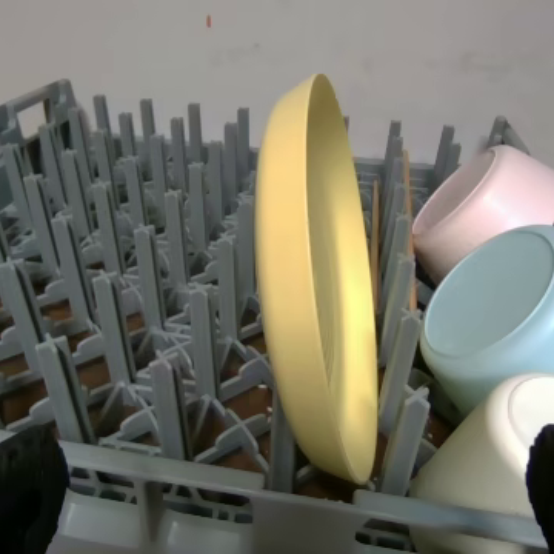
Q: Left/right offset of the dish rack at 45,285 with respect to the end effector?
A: Left: 0.19 meters
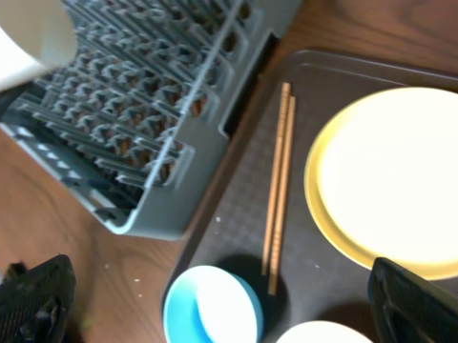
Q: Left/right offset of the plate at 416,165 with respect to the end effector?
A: Right: 0.20 meters
